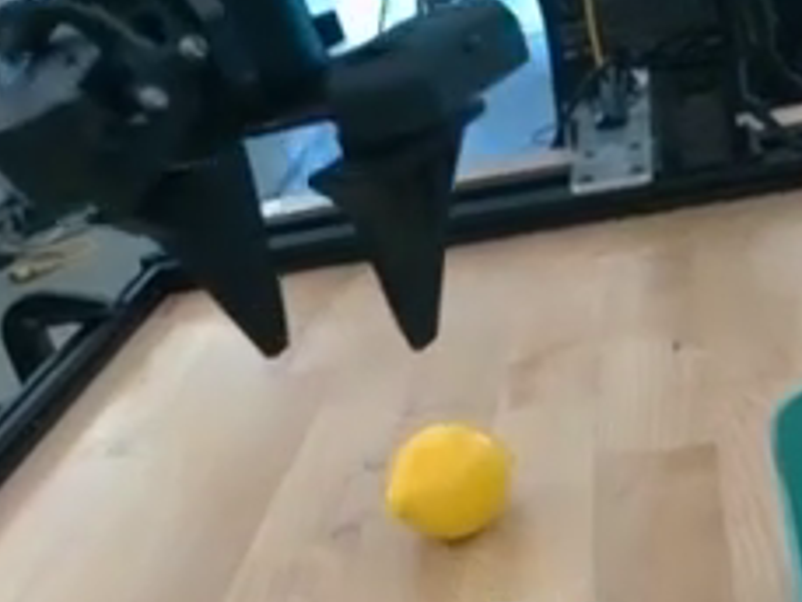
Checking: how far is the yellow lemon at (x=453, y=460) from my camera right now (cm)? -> 40.9
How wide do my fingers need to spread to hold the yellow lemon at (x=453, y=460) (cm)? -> 4.3
